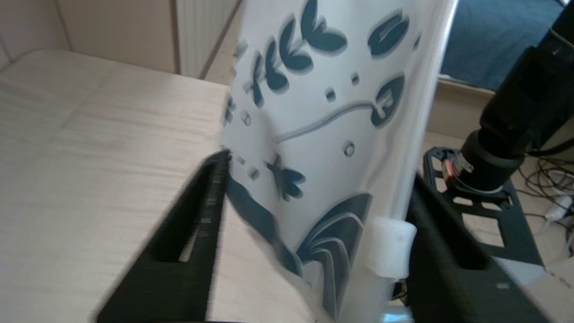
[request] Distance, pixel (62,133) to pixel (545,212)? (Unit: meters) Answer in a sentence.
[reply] The estimated distance from pixel (545,212) to pixel (62,133) is 1.7 metres.
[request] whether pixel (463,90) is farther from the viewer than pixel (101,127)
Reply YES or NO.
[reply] YES
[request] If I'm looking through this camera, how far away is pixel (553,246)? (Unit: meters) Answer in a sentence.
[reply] By my estimate, pixel (553,246) is 1.3 metres from the camera.
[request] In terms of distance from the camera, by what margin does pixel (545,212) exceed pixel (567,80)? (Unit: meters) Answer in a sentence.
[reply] The depth gap between pixel (567,80) and the farther pixel (545,212) is 1.0 metres.
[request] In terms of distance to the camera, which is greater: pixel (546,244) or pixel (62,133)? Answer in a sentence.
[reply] Seen from the camera, of pixel (546,244) and pixel (62,133) the further one is pixel (546,244).
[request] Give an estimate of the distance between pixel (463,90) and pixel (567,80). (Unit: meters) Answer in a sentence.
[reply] Measured in 3D, the distance from pixel (463,90) to pixel (567,80) is 1.1 metres.
